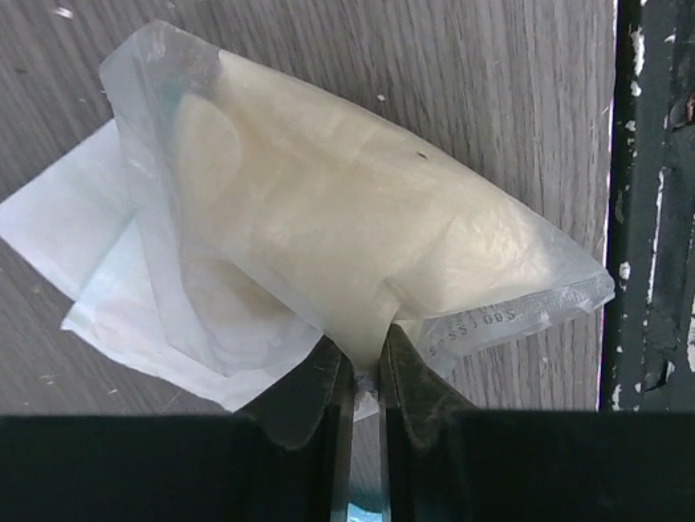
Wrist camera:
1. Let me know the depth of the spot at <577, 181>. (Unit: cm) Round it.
14 cm.
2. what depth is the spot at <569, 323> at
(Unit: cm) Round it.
The camera is 17 cm from the spot at <569, 323>.
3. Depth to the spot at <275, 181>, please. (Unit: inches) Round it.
Roughly 5 in.
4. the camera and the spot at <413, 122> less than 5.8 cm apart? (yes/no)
no
